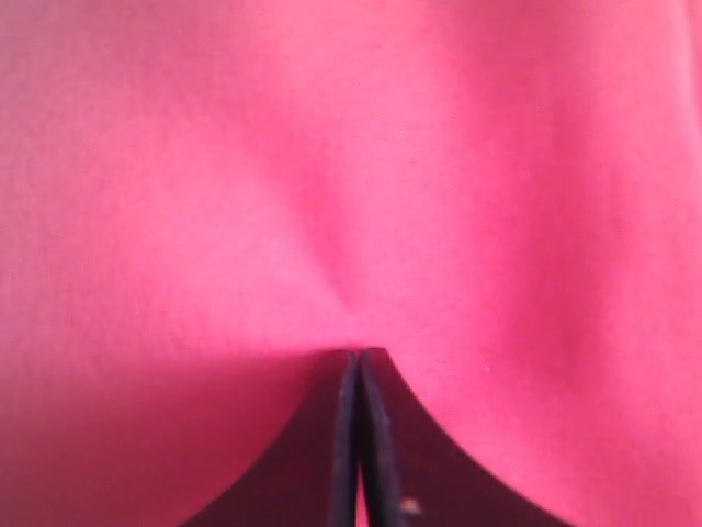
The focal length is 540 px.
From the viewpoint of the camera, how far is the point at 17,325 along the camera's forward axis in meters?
0.106

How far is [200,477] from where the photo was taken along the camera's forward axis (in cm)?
11.2

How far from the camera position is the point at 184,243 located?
0.360 feet

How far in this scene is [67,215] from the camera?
10.6cm

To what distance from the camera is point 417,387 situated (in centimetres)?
11.9

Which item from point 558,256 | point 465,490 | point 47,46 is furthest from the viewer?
point 558,256

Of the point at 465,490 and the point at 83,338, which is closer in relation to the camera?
the point at 465,490

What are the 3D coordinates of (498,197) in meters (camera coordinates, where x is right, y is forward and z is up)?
(0.033, 0.121, 0.010)

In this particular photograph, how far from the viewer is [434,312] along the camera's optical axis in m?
0.119

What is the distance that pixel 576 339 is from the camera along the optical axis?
0.124 metres

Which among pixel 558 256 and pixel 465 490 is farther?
pixel 558 256

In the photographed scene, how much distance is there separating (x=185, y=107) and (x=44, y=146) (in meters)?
0.027

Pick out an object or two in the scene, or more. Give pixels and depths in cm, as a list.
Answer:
- red cloth (329, 165): 11.5 cm

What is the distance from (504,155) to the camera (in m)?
0.121

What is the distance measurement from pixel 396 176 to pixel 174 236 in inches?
1.89

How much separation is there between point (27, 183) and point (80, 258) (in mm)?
17

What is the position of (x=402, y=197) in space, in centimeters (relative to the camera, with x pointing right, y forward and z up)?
(1.1, 11.8, 1.0)

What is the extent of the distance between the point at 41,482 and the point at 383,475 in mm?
77
